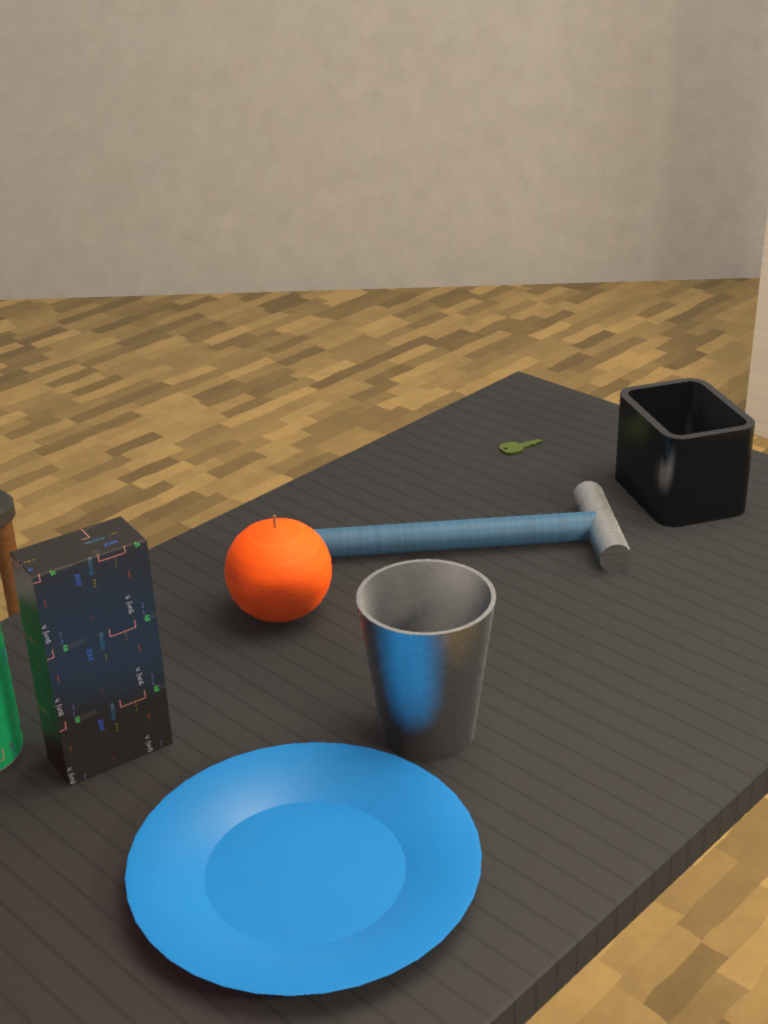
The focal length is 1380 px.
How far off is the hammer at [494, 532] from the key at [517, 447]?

Approximately 19.2 centimeters

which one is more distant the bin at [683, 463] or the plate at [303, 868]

The bin

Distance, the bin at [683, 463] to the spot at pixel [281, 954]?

Approximately 57.5 centimeters

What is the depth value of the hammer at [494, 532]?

Approximately 116.0 centimeters

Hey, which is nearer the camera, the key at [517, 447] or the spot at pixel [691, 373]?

The key at [517, 447]

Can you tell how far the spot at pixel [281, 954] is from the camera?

Approximately 77.9 centimeters

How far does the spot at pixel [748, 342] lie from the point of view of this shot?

Approximately 345.6 centimeters

